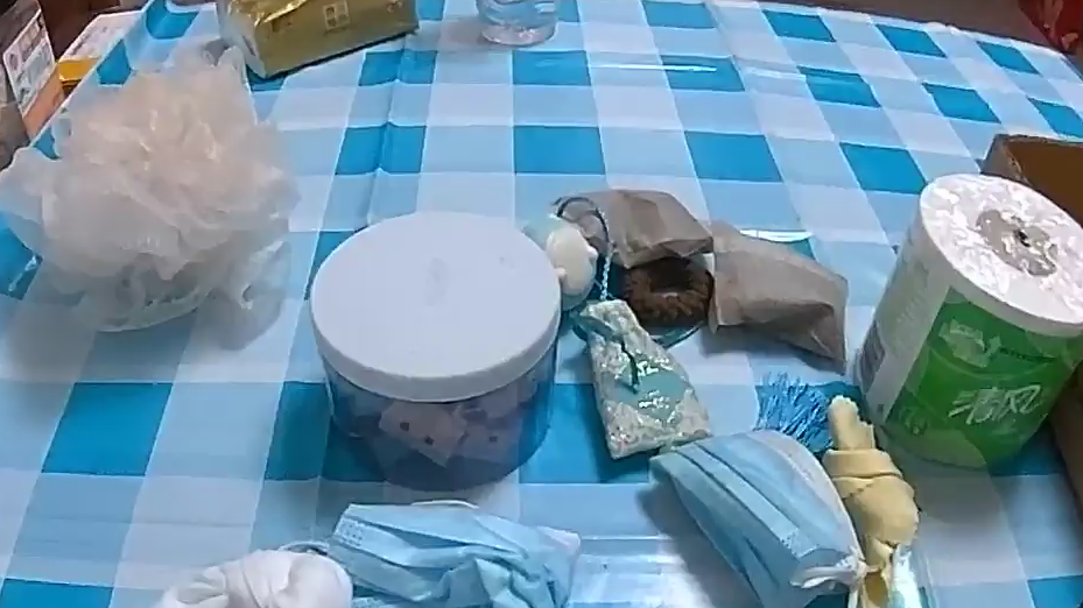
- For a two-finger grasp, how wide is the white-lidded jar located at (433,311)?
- 8.8 centimeters
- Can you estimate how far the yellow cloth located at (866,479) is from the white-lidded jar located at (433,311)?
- 18.4 centimeters
